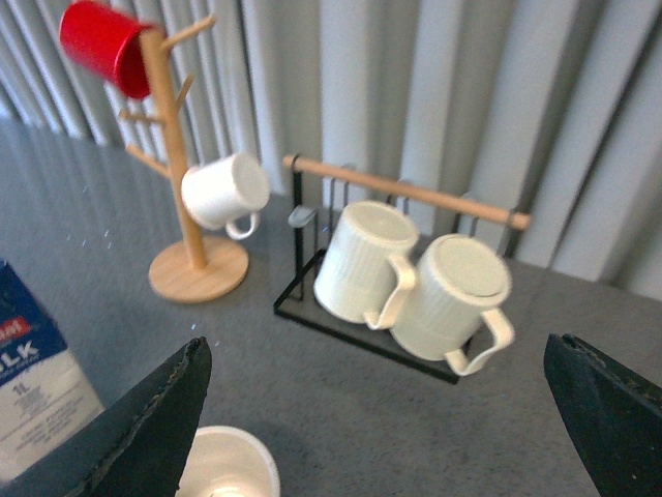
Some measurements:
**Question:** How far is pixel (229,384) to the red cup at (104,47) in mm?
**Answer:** 333 mm

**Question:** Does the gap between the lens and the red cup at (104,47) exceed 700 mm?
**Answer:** No

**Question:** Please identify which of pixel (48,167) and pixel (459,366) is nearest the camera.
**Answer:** Pixel (459,366)

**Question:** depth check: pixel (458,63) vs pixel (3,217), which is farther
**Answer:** Pixel (3,217)

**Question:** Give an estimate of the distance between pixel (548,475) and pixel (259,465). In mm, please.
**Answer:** 259 mm

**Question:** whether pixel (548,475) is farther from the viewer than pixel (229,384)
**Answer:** No

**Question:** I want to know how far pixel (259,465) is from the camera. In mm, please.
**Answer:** 286 mm

